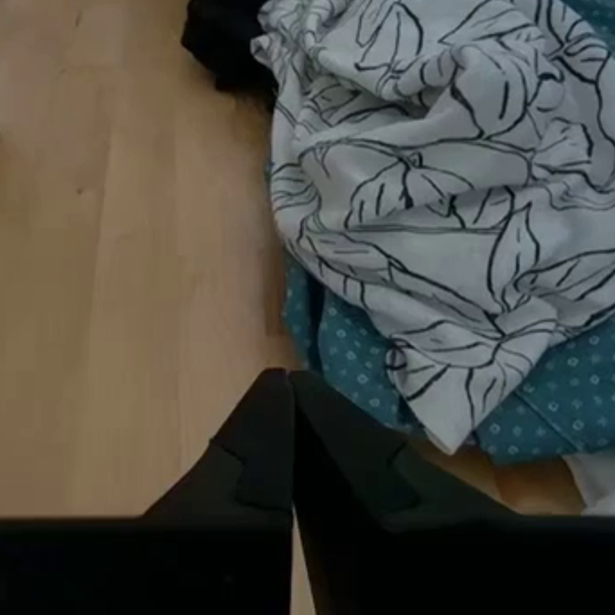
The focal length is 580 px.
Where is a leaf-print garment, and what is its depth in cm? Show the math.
Location: (473, 193)
Endpoints: (298, 260), (595, 34)
Size in the image = √((595 - 298)² + (260 - 34)²) = 373 px
Real size ≈ 15.0 cm
Distance = focal length · real size / size in the image = 580 · 15.0 / 373 = 23.3 cm
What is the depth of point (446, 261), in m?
0.221
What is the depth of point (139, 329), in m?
0.254
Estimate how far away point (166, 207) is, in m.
0.305
